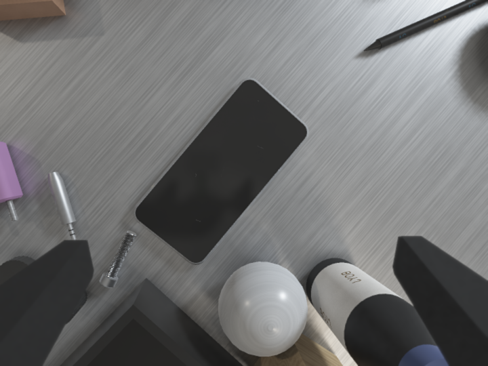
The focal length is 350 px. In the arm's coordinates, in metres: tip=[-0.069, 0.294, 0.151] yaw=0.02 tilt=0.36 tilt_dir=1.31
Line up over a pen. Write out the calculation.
Pen: pixel (424, 24)
Spot straight below the gripper: (219, 196)
Offset right in the image: about 0.171 m
Offset up in the image: about 0.140 m
Image right, in the arm's axes = (cos(yaw), sin(yaw)) = (cos(0.02), sin(0.02)) = (1.000, 0.020)
Image up, in the arm's axes = (-sin(yaw), cos(yaw)) = (-0.020, 1.000)
Move = offset right * image right + offset up * image up = 0.171 * (1.000, 0.020) + 0.140 * (-0.020, 1.000) = (0.168, 0.143) m
Goal = tip + move = (-0.069, 0.294) + (0.168, 0.143) = (0.099, 0.437) m
Distance to move = sqrt(0.168^2 + 0.143^2) = 0.221 m
Lined up already (within 0.02 m)? 0.221 >= 0.02, so no
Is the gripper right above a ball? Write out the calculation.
Ball: pixel (262, 309)
Spot straight below the gripper: (219, 196)
Offset right in the image: about 0.026 m
Offset up in the image: about -0.071 m
Image right, in the arm's axes = (cos(yaw), sin(yaw)) = (cos(0.02), sin(0.02)) = (1.000, 0.020)
Image up, in the arm's axes = (-sin(yaw), cos(yaw)) = (-0.020, 1.000)
Move = offset right * image right + offset up * image up = 0.026 * (1.000, 0.020) + (-0.071) * (-0.020, 1.000) = (0.027, -0.070) m
Goal = tip + move = (-0.069, 0.294) + (0.027, -0.070) = (-0.042, 0.224) m
Distance to move = sqrt(0.027^2 + (-0.070)^2) = 0.075 m
Lined up (within 0.02 m)? 0.075 >= 0.02, so no
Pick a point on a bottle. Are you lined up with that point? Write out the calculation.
Bottle: pixel (370, 318)
Spot straight below the gripper: (219, 196)
Offset right in the image: about 0.083 m
Offset up in the image: about -0.064 m
Image right, in the arm's axes = (cos(yaw), sin(yaw)) = (cos(0.02), sin(0.02)) = (1.000, 0.020)
Image up, in the arm's axes = (-sin(yaw), cos(yaw)) = (-0.020, 1.000)
Move = offset right * image right + offset up * image up = 0.083 * (1.000, 0.020) + (-0.064) * (-0.020, 1.000) = (0.084, -0.062) m
Goal = tip + move = (-0.069, 0.294) + (0.084, -0.062) = (0.015, 0.232) m
Distance to move = sqrt(0.084^2 + (-0.062)^2) = 0.104 m
Lined up (within 0.02 m)? 0.104 >= 0.02, so no
